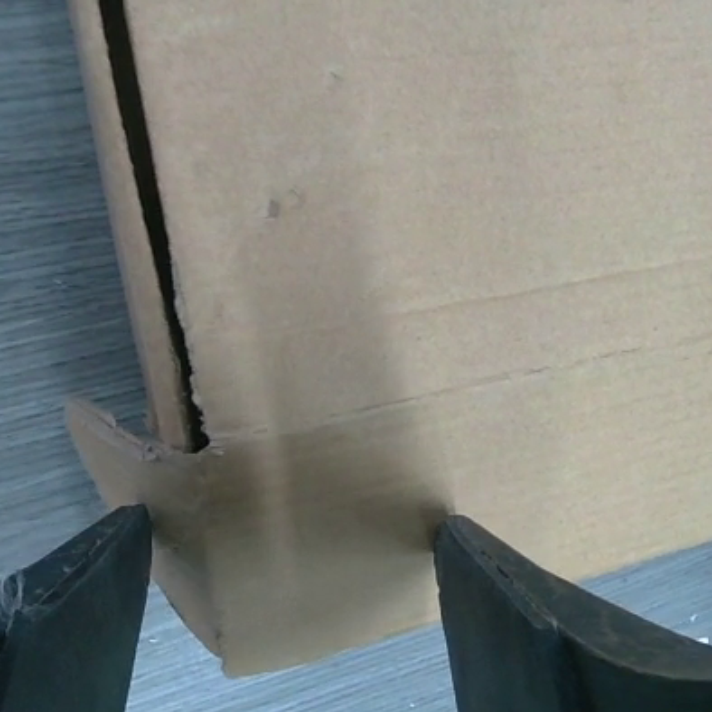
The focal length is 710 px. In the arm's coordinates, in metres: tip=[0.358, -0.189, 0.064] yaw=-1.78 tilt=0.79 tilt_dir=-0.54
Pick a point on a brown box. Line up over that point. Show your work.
Brown box: at (515, 262)
Going straight down, the gripper lands at: (286, 517)
Error right in the picture ≈ 0.042 m
Error up in the picture ≈ 0.053 m
Picture right, in the arm's axes = (cos(yaw), sin(yaw)) = (cos(-1.78), sin(-1.78)) = (-0.208, -0.978)
Picture up, in the arm's axes = (-sin(yaw), cos(yaw)) = (0.978, -0.208)
Move = error right × picture right + error up × picture up = 0.042 × (-0.208, -0.978) + 0.053 × (0.978, -0.208) = (0.043, -0.052) m
Goal = tip + move = (0.358, -0.189) + (0.043, -0.052) = (0.401, -0.241) m
Distance to move = √(0.043² + (-0.052)²) = 0.067 m
Already lined up (within 0.02 m)? 0.067 ≥ 0.02, so no
